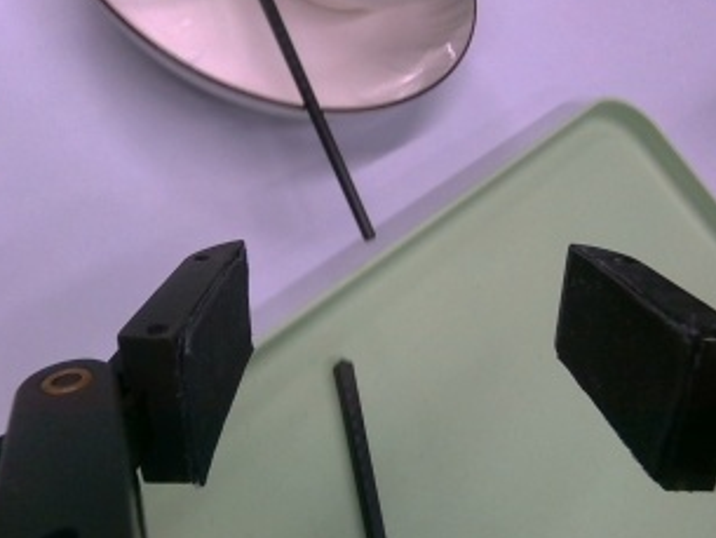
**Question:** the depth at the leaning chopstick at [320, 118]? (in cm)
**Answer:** approximately 18.2 cm

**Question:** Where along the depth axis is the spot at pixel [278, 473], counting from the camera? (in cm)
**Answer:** approximately 16.4 cm

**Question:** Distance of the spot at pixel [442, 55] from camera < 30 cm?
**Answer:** yes

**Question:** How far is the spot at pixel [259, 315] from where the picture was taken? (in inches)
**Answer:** approximately 7.3 in

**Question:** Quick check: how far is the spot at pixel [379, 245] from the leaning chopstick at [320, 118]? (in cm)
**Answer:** approximately 5.8 cm

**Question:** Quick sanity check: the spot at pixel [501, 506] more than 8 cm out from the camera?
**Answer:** yes

